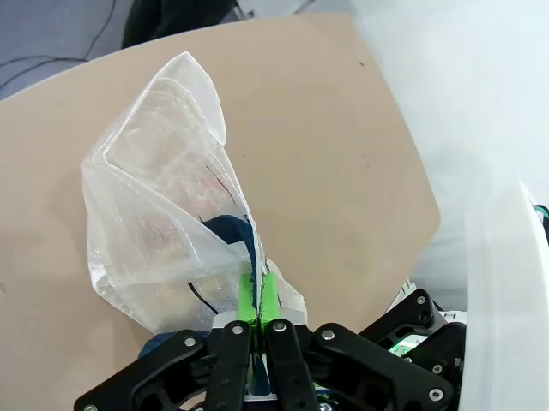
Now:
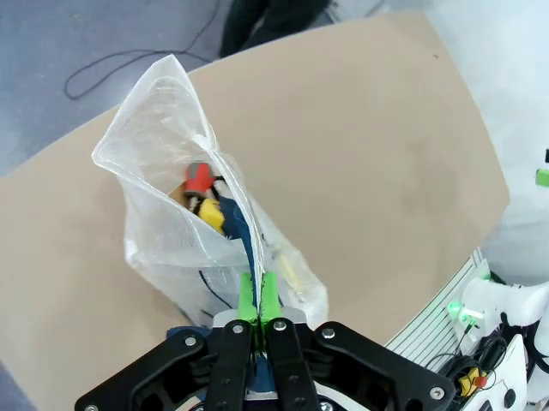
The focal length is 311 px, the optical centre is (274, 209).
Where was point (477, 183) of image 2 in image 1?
[407, 207]
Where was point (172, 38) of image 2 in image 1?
[72, 43]
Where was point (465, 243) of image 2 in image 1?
[396, 276]
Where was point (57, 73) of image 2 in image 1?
out of view
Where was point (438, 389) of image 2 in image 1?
on the gripper
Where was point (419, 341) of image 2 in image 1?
hidden
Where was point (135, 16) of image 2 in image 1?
[41, 18]
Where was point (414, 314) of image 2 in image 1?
hidden
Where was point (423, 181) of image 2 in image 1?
[346, 211]
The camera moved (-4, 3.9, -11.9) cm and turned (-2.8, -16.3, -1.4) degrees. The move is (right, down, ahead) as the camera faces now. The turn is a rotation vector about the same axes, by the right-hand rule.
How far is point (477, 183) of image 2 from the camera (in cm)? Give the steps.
Match in image 1: (407, 207)
Lens distortion: too large to triangulate
Estimated depth ≈ 65.5 cm
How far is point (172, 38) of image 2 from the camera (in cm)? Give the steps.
Match in image 1: (72, 43)
Lens distortion: too large to triangulate
Estimated depth ≈ 131.9 cm
